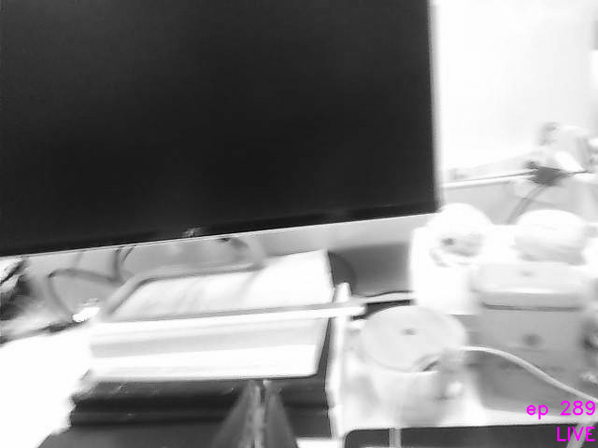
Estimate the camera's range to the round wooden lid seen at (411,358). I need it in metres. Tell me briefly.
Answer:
About 0.382 m from the camera.
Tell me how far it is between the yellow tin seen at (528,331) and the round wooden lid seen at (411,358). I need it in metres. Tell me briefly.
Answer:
Roughly 0.105 m.
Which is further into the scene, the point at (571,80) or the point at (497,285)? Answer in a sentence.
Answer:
It's the point at (571,80).
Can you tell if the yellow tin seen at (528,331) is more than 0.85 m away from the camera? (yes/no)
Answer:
No.
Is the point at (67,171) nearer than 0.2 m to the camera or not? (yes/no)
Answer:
No.
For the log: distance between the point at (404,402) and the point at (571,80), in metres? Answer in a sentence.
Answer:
My estimate is 0.528 m.
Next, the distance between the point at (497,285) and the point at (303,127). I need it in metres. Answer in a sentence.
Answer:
The distance is about 0.234 m.
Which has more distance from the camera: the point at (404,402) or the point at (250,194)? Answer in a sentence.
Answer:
The farther one is the point at (250,194).
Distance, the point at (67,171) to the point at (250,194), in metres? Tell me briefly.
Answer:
Roughly 0.204 m in a straight line.
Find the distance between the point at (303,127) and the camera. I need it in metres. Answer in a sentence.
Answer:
The camera is 0.425 m from the point at (303,127).
